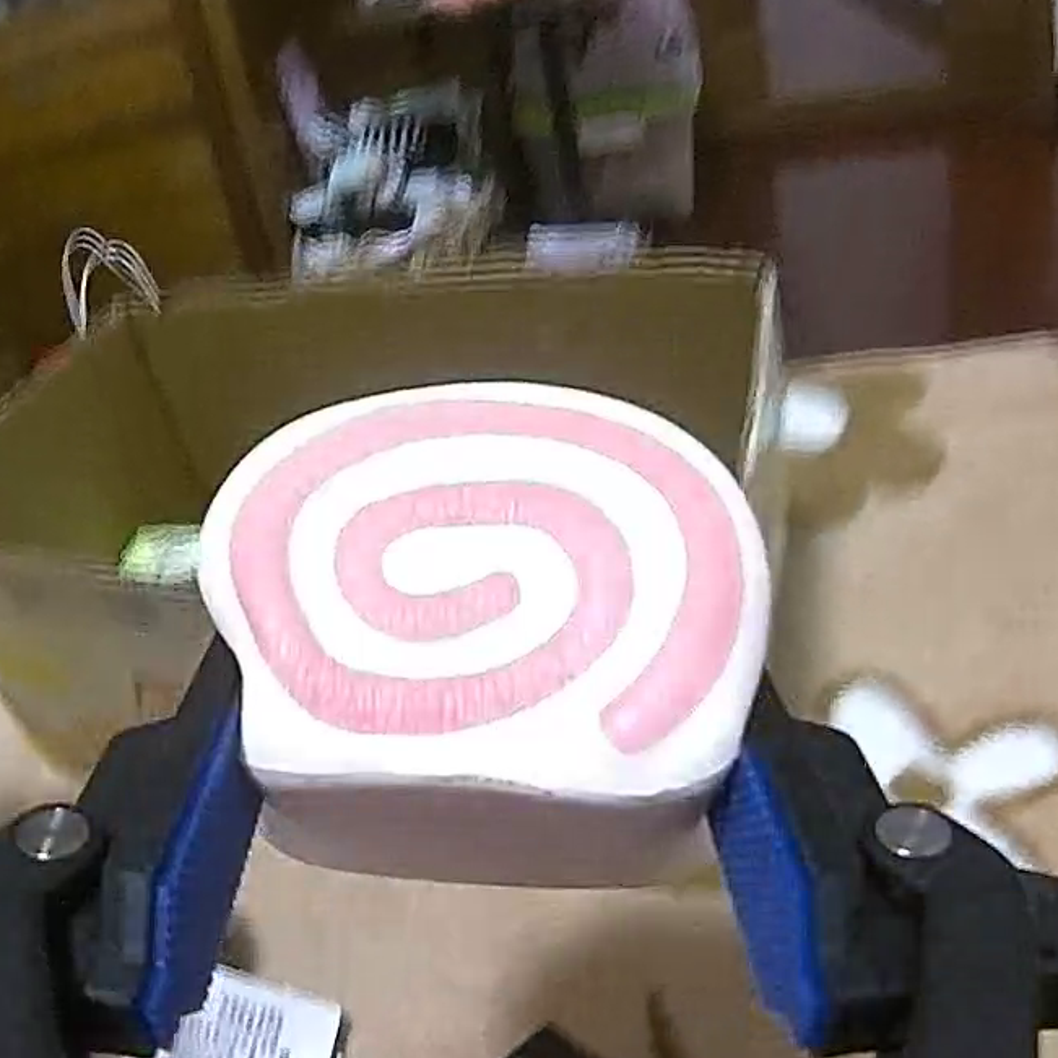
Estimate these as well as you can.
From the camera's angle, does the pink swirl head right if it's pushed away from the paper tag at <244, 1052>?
yes
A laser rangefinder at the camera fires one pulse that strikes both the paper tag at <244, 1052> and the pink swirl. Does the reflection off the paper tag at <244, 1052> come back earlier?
no
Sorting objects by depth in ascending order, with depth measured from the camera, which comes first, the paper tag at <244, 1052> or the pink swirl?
the pink swirl
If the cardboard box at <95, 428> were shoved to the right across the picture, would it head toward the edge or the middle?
the middle
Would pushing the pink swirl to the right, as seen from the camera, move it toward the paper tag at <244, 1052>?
no
